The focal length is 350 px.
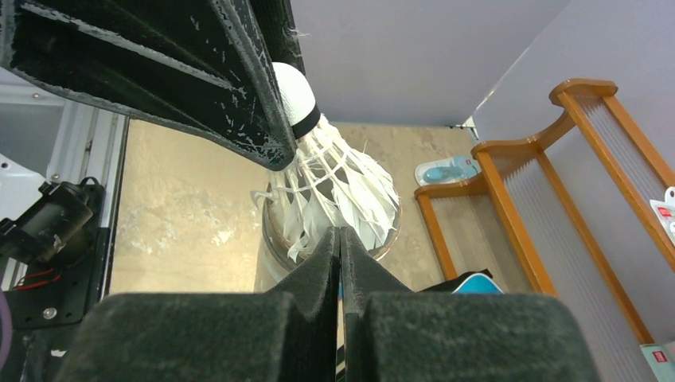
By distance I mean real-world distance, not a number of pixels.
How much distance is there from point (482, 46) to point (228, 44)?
2.260 feet

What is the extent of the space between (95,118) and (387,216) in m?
0.63

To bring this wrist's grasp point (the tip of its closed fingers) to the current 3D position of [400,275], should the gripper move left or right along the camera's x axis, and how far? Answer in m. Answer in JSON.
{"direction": "right", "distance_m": 0.098}

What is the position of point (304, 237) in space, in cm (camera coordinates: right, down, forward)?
(-1.7, 1.7, 14.5)

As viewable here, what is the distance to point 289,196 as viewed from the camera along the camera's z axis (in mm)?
141

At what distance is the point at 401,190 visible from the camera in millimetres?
679

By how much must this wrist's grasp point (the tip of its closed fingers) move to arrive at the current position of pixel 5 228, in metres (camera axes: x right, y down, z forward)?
(-0.323, 0.015, 0.178)

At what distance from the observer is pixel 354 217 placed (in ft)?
0.48

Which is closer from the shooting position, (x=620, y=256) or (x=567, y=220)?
(x=620, y=256)

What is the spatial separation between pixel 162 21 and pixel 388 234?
0.11m

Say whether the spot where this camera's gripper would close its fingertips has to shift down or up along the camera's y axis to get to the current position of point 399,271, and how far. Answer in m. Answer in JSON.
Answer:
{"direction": "down", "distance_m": 0.113}

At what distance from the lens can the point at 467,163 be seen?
758 mm

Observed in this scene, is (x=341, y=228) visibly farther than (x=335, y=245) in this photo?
Yes

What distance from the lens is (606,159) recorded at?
41.4 cm

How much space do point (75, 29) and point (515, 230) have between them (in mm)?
531

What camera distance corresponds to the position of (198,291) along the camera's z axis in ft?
1.61

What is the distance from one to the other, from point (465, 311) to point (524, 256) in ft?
1.72

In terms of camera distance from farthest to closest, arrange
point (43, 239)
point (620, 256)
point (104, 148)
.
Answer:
point (104, 148) → point (620, 256) → point (43, 239)

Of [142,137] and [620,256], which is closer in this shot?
[620,256]

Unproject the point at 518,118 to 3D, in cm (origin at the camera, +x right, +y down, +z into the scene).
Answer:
(36.0, -16.2, 70.9)

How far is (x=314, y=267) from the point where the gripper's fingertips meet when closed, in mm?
54

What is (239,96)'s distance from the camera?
0.337 ft

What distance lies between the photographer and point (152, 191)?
0.55m

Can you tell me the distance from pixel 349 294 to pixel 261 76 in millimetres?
63

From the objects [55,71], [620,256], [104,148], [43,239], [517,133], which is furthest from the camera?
[517,133]

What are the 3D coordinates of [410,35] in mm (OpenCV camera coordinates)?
(117, -285, 608)

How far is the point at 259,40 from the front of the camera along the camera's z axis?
0.303 feet
